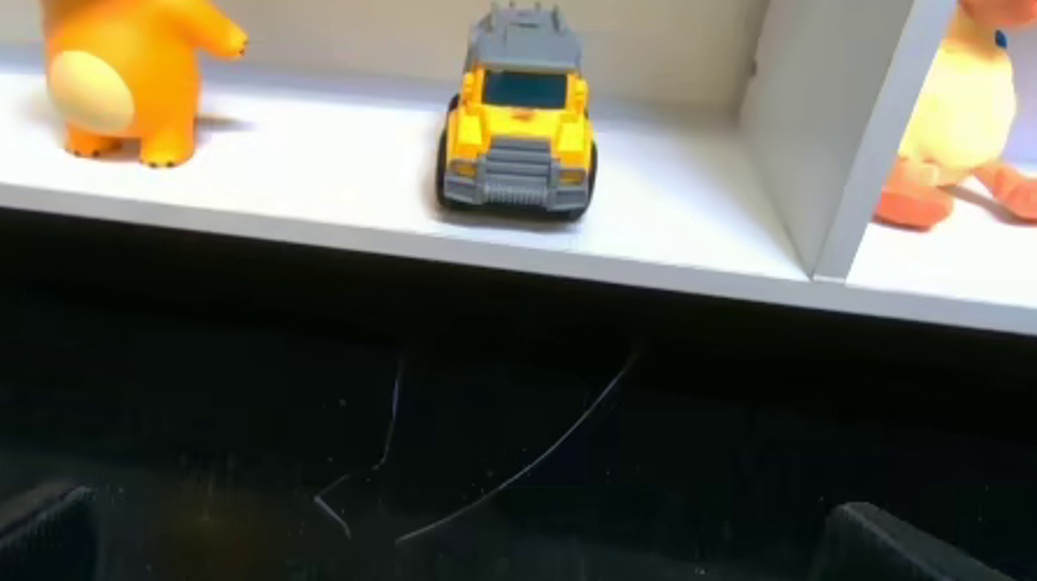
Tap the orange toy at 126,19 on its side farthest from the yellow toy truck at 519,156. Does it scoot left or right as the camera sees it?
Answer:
right
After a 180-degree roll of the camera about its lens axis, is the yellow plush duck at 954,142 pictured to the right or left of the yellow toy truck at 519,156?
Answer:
left
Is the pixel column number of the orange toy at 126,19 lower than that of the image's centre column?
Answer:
yes
